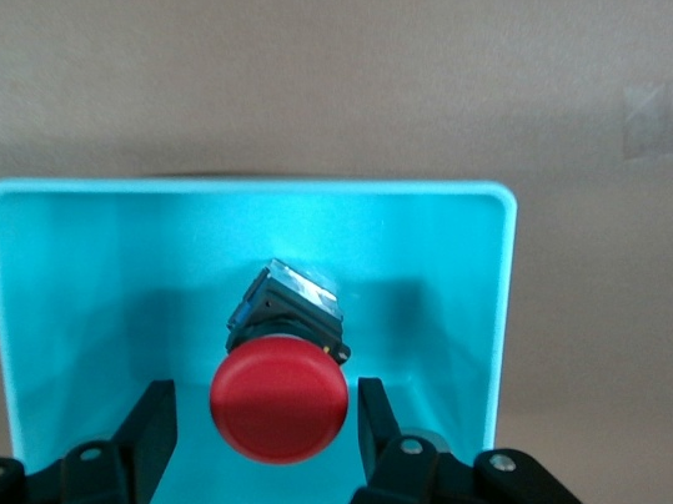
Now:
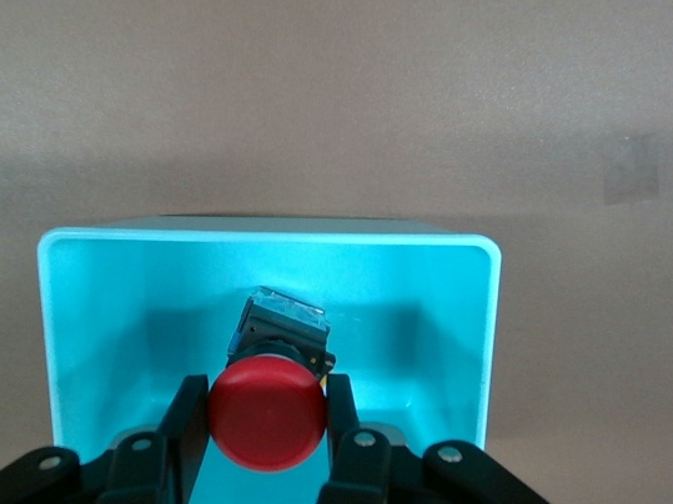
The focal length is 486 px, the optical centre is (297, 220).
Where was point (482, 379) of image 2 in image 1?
[496, 350]
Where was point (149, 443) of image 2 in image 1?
on the gripper
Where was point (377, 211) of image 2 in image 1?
[374, 170]
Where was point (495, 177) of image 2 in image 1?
[503, 130]
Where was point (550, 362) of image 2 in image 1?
[562, 332]
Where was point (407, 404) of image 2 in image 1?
[408, 379]
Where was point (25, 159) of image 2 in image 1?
out of view
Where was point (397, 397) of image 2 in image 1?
[398, 372]
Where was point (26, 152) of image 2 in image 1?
out of view
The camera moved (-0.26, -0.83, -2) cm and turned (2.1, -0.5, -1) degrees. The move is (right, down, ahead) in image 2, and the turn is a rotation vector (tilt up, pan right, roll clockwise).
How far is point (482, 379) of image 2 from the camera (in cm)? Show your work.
In image 1: (496, 350)
Lens distortion: small
Without the rotation = (496, 350) rotated by (-2.1, 0.5, 1) degrees = (501, 373)
Shift in x = 501 - 482 = 19 px
Pixels from centre = 501 - 297 = 204 px
Depth = (focal length * move right - pixels from centre * move ahead) / shift = (486 * (-0.26) - 204 * (-2)) / 19 = (-126.36 - (-408)) / 19 = 281.64 / 19 = 14.8 cm
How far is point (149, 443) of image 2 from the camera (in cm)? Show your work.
In image 1: it moves with the camera, so can't triangulate
Depth ≈ 11.6 cm
